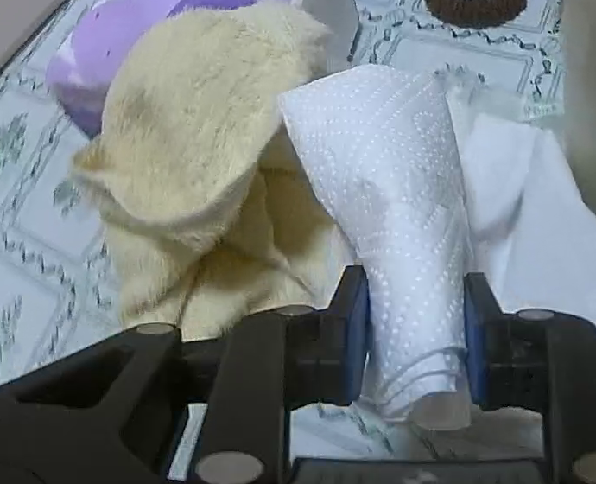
From the camera's viewpoint, is the yellow cloth at <212, 143> closer in than the white paper towel at <389, 169>? Write 1 for yes and 0 for no. 0
Need to know the nearer one: the spot at <374, 3> or the spot at <95, 56>. the spot at <95, 56>
Which one is farther, camera-wise: the spot at <593, 420> or the spot at <438, 363>? the spot at <438, 363>
Estimate depth: the spot at <183, 287>. (Unit: cm) 26.9 centimeters
